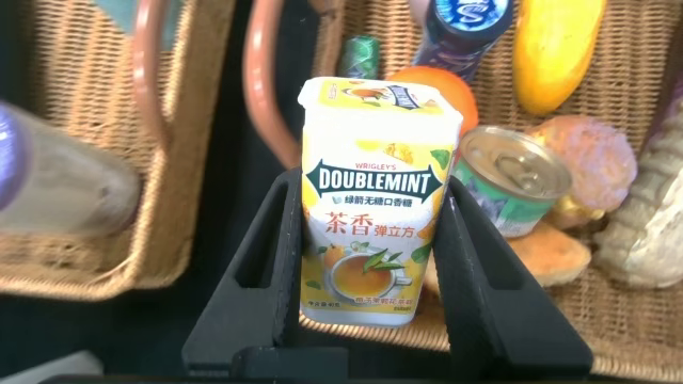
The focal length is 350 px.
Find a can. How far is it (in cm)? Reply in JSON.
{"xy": [515, 176], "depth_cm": 19.3}
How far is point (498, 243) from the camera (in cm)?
9.0
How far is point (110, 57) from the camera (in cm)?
30.2
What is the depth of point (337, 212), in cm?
10.2
